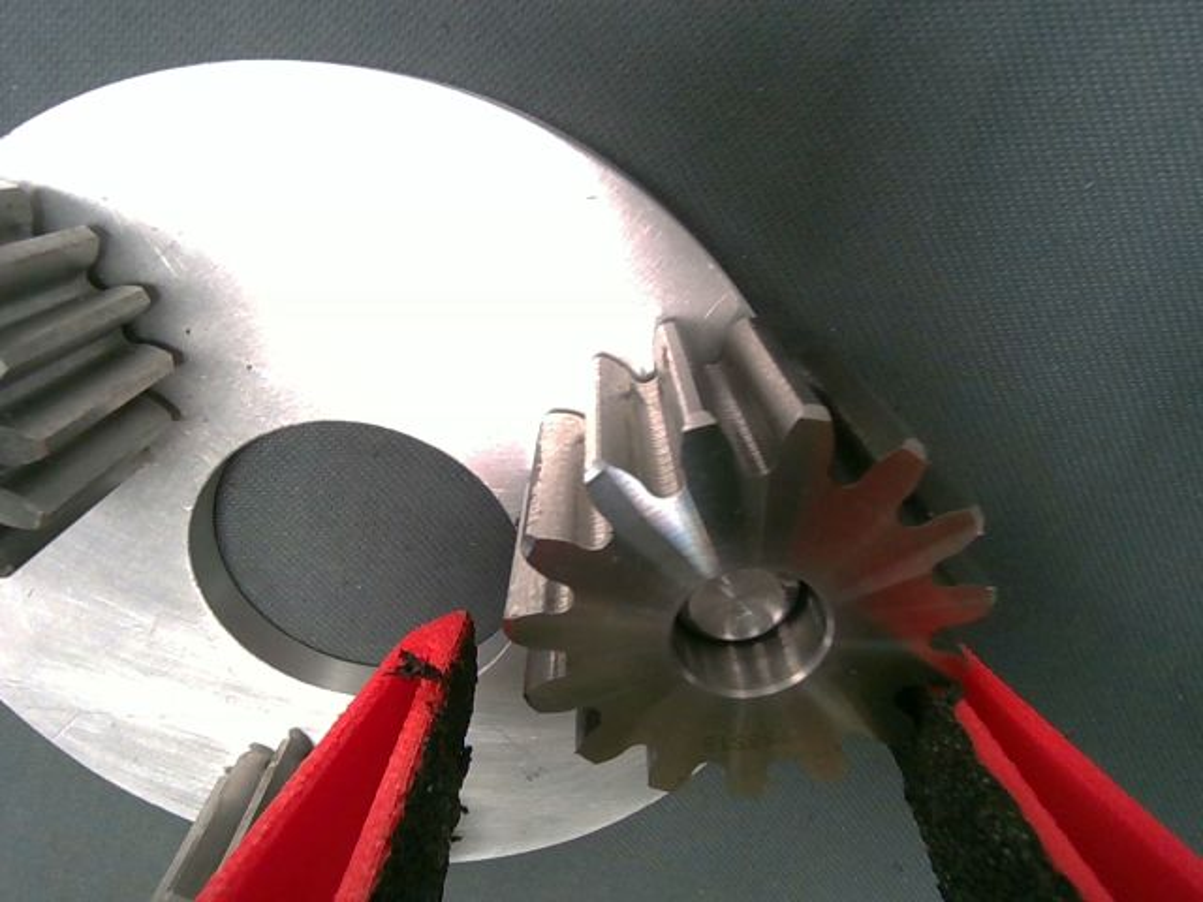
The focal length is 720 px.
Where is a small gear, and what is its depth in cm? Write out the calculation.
Pixel: (728, 606)
Edges: (538, 443), (902, 711)
Apparent span = √((902 - 538)² + (711 - 443)²) = 452 px
Actual span ≈ 5.1 cm
Distance = focal length × actual span / apparent span = 720 × 5.1 / 452 = 8.1 cm
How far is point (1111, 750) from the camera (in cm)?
13.8
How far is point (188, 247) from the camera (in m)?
0.08
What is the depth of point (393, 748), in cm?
7.4
